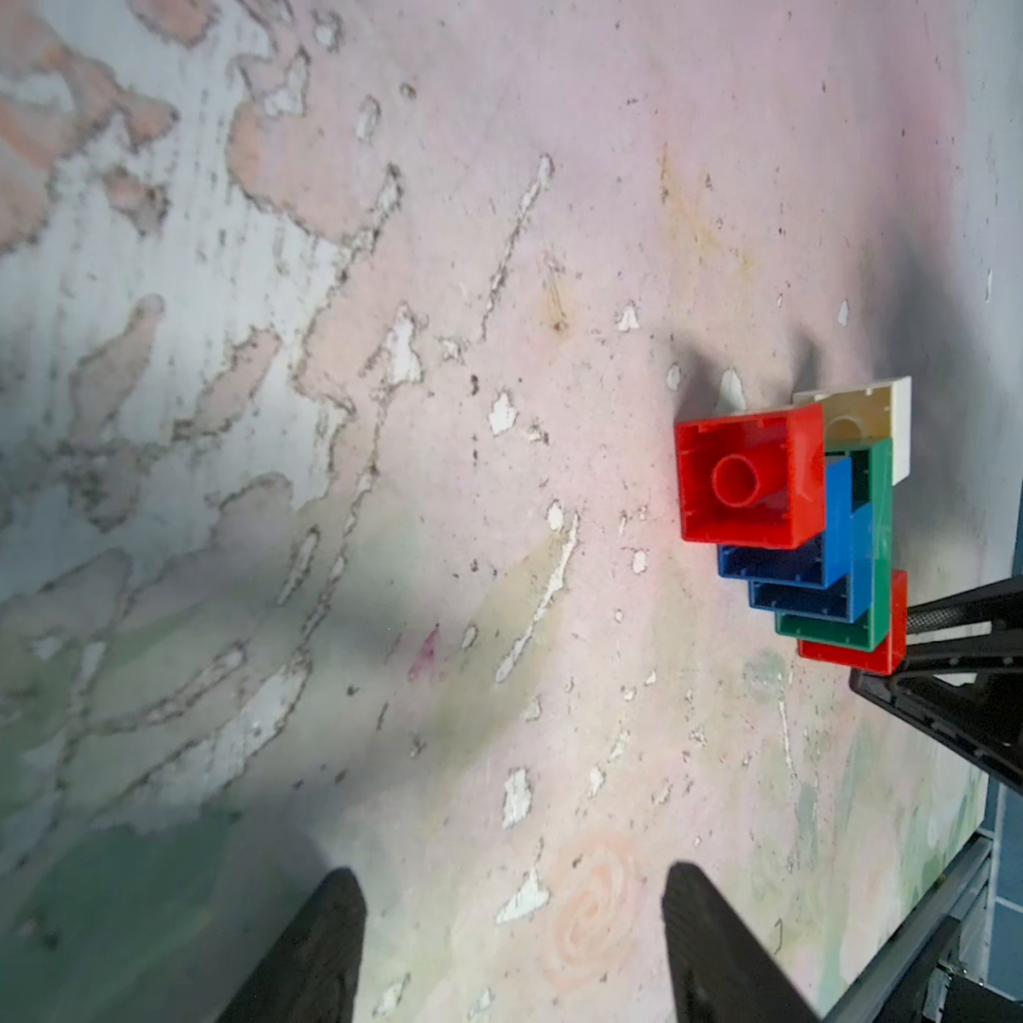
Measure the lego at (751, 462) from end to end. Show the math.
Actual span ~ 3.0 cm
Opposite edges: (748, 415), (757, 546)
Span in pixels = sqrt((757 - 748)**2 + (546 - 415)**2) = 131 px
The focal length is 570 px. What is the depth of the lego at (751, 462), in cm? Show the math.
Depth = focal length * actual span / span in pixels = 570 * 3.0 / 131 = 13.1 cm
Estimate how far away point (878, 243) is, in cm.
24.8
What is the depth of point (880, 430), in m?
0.165
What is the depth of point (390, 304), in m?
0.096
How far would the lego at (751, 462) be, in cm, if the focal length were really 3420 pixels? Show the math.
Depth = focal length * actual span / span in pixels = 3420 * 3.0 / 131 = 78.3 cm
